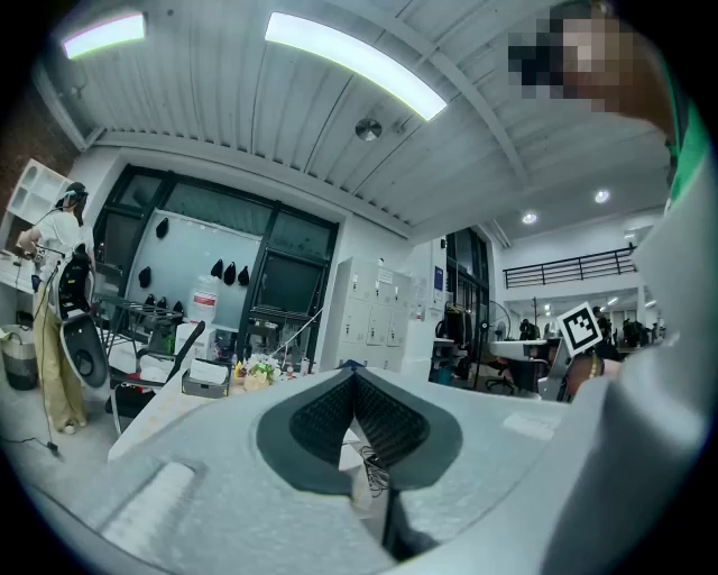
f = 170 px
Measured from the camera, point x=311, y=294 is 2.44 meters away.
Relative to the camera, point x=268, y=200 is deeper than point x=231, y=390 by 1.49 meters.
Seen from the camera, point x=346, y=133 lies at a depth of 1.39 meters.
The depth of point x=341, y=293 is 1.84 meters.
